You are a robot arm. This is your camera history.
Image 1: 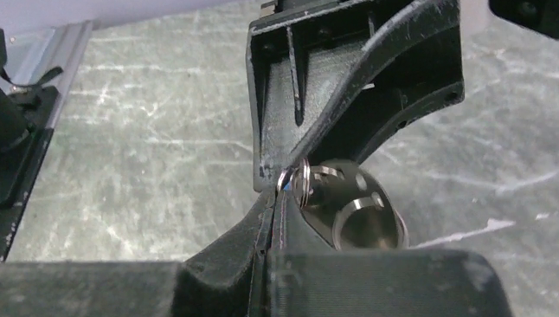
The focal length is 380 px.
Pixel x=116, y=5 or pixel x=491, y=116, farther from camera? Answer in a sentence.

Of pixel x=116, y=5 and pixel x=491, y=116, the more remote from the camera is pixel x=116, y=5.

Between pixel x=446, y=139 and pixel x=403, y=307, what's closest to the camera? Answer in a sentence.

In the comparison between pixel x=446, y=139 and pixel x=403, y=307, the closer to the camera is pixel x=403, y=307.

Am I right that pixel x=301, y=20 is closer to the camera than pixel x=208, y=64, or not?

Yes.

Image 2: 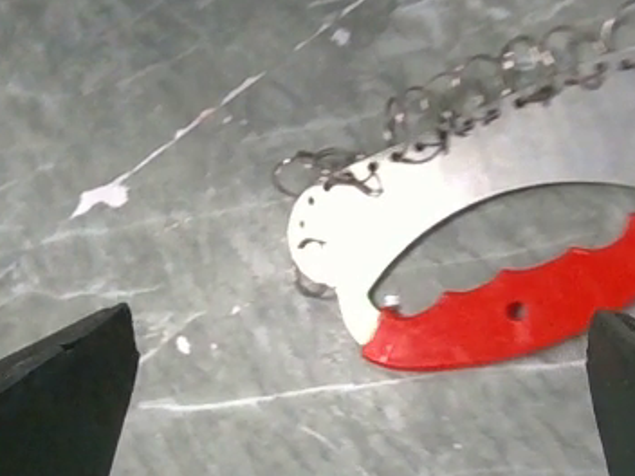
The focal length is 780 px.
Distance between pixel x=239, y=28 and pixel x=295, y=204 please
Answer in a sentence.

Going straight from pixel x=239, y=28 to pixel x=295, y=204 covers 87 millimetres.

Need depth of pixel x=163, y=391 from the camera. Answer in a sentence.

Pixel x=163, y=391 has a depth from the camera of 333 millimetres.

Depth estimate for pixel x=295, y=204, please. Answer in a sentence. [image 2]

Along the camera's viewing axis, pixel x=295, y=204 is 317 millimetres out.

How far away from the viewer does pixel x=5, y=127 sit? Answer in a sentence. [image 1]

The estimated depth of pixel x=5, y=127 from the camera is 414 millimetres.

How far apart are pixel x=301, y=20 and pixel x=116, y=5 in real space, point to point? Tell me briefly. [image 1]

Straight-line distance, pixel x=301, y=20 to pixel x=116, y=5: 575 millimetres.

